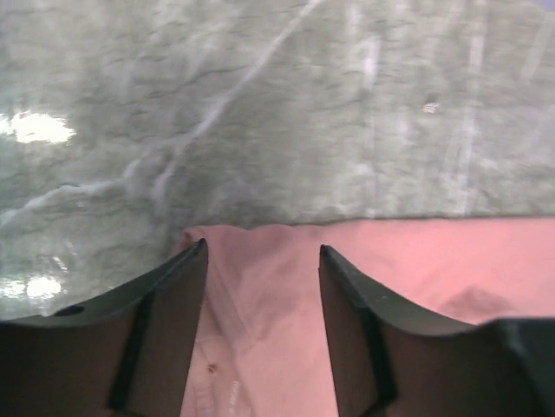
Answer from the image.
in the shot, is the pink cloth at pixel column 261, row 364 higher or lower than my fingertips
Lower.
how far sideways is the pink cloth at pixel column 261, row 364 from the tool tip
0.4 cm to the left.
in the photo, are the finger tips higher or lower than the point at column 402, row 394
Higher.
